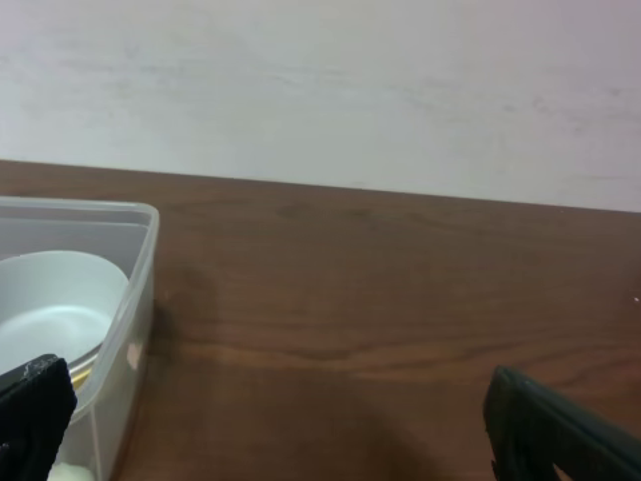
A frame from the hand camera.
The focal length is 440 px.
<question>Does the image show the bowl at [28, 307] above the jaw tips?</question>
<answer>Yes.</answer>
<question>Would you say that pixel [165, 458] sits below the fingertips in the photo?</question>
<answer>Yes.</answer>
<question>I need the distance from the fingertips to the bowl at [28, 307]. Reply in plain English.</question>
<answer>Distance is 27.3 centimeters.</answer>
